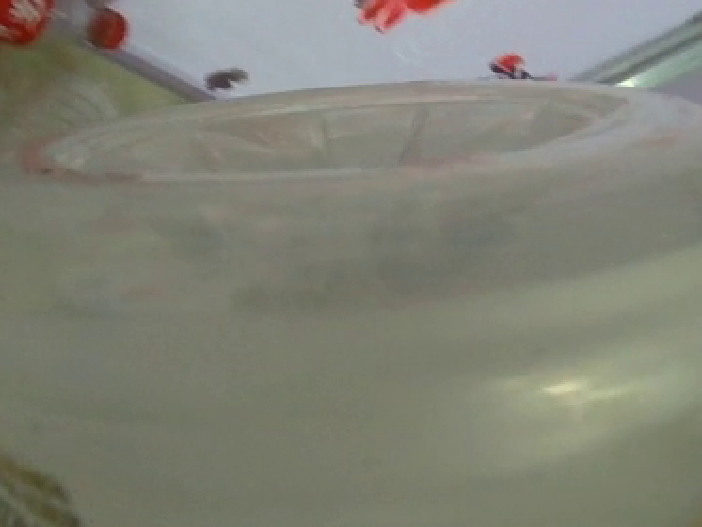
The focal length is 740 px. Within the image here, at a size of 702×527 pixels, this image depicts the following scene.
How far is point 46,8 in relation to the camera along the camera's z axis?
0.482 m

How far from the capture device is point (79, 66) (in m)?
0.568

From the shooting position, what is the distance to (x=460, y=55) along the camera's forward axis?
2.394 feet

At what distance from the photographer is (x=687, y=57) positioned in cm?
76.1

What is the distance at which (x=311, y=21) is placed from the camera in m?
0.639

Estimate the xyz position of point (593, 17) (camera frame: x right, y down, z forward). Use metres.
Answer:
(0.241, -0.243, 0.711)

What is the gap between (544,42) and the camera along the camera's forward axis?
2.416ft

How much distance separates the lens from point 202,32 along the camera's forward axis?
0.626 meters

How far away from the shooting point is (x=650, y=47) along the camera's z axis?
77.1cm

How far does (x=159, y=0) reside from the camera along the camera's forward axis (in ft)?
1.906
